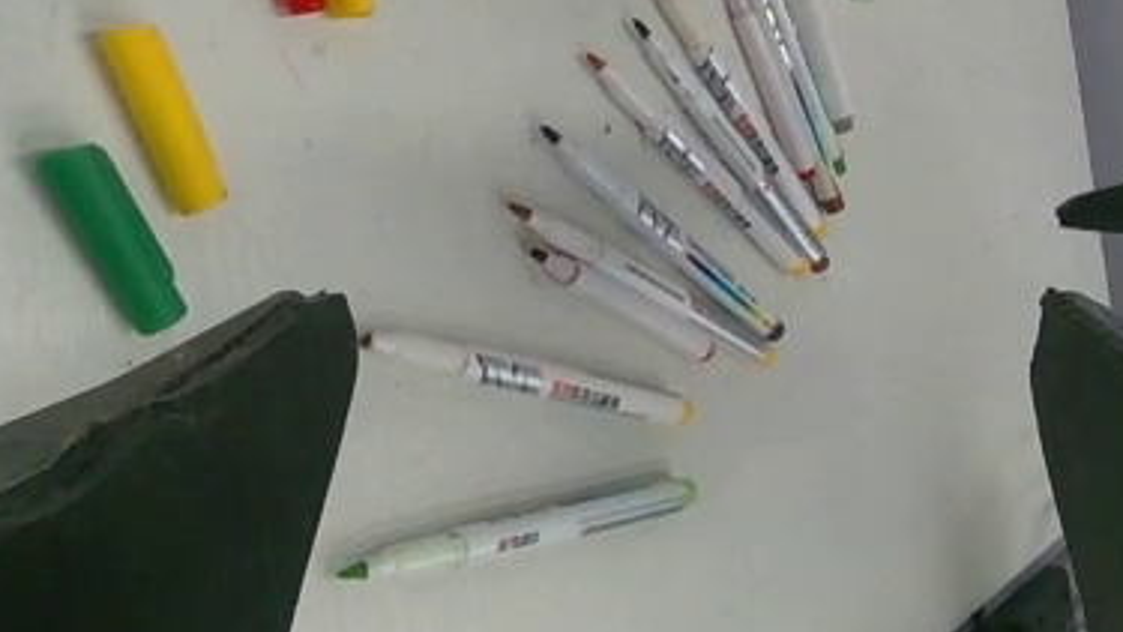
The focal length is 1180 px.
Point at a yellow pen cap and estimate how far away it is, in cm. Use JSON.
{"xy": [139, 58], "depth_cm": 24.2}
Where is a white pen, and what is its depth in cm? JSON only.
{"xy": [474, 543], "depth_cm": 30.2}
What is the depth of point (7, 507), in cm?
7.9
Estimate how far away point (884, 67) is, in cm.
54.5
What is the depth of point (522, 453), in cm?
32.9
